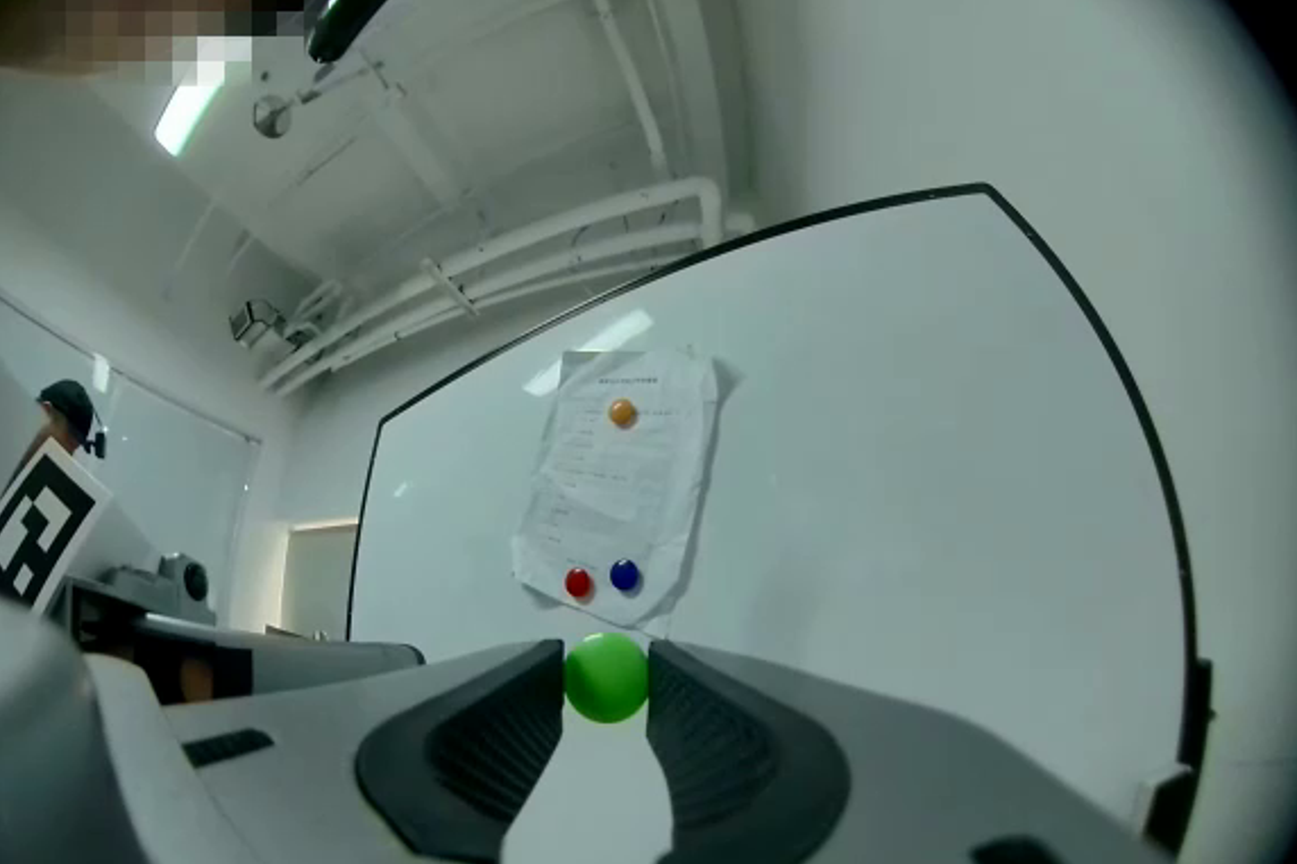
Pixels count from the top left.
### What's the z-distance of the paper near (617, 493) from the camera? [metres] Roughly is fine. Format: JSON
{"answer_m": 0.36}

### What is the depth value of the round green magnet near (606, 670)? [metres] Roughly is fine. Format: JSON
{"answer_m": 0.11}

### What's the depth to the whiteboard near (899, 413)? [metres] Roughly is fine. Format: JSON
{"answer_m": 0.23}

